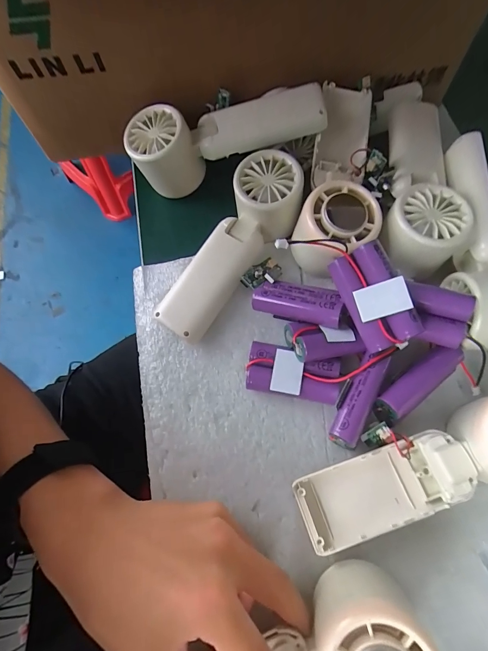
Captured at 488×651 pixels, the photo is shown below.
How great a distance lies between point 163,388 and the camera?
9.82 inches

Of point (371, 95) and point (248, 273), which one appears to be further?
point (371, 95)

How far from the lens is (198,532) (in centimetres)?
17.2

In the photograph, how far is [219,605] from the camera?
0.484 ft

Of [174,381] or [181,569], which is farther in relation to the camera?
[174,381]

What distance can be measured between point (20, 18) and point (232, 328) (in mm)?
258

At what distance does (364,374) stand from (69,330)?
1.04 meters

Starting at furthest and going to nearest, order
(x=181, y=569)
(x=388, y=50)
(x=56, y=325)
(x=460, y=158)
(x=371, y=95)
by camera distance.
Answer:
(x=56, y=325)
(x=388, y=50)
(x=371, y=95)
(x=460, y=158)
(x=181, y=569)

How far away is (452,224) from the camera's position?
23.0 centimetres

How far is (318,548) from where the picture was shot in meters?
0.20

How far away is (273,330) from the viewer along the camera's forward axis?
0.26 m

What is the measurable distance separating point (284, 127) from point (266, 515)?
28.7 cm

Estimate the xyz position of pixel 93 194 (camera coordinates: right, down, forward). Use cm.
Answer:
(-50.4, -43.7, 110.8)

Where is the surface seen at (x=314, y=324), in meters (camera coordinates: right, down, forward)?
(0.050, -0.001, 0.235)

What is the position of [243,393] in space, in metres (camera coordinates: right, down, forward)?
(0.000, 0.051, 0.248)

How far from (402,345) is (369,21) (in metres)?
0.33

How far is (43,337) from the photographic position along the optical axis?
1.05 metres

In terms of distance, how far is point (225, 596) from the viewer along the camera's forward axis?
0.497 ft

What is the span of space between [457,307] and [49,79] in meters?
0.34

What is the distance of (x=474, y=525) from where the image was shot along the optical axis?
21.7 centimetres

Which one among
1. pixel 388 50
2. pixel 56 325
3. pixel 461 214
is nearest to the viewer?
pixel 461 214

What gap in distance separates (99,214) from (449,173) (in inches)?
45.61

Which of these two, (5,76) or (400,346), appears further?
(5,76)
